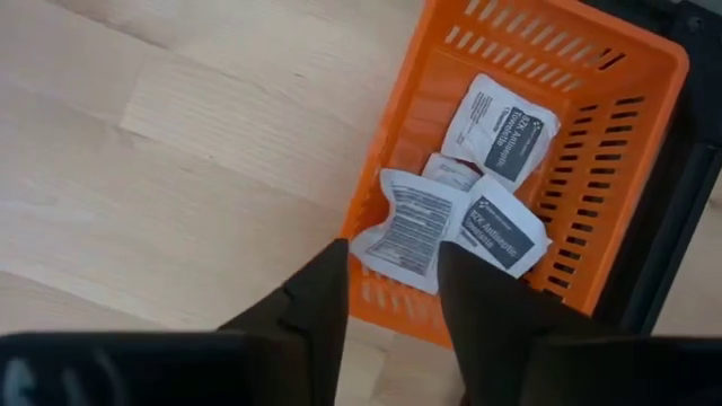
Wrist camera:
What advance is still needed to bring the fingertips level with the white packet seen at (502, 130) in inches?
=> ~4.0in.
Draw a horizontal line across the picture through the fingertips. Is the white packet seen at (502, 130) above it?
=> Yes.
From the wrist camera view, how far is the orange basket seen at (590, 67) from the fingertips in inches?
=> ~5.7in.
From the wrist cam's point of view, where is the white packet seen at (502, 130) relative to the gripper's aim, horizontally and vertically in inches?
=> Right by 2.5in, then up by 0.9in.
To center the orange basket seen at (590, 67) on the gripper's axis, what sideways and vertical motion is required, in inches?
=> Right by 3.9in, then up by 2.2in.
